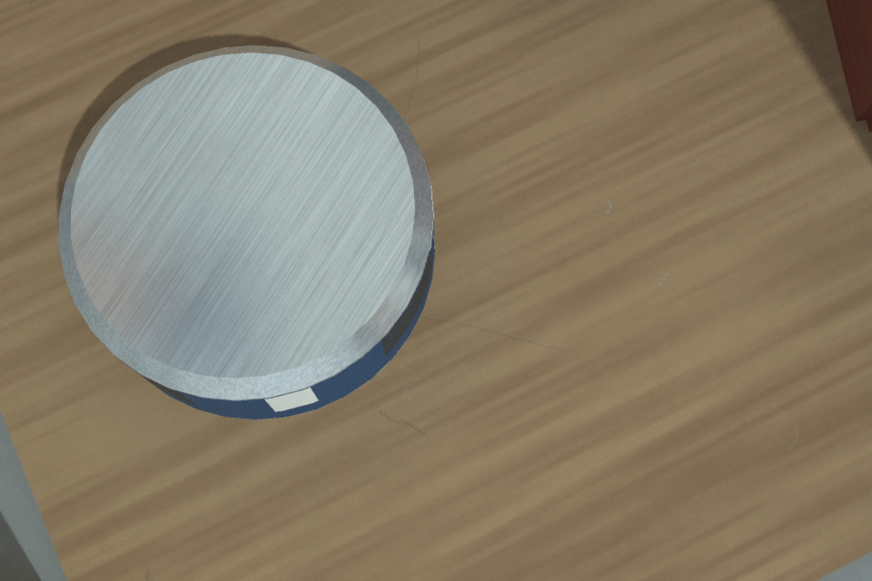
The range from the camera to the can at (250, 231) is 249 mm.
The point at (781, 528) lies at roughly 265 mm from the camera.
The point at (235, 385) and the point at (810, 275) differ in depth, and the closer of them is the point at (235, 385).
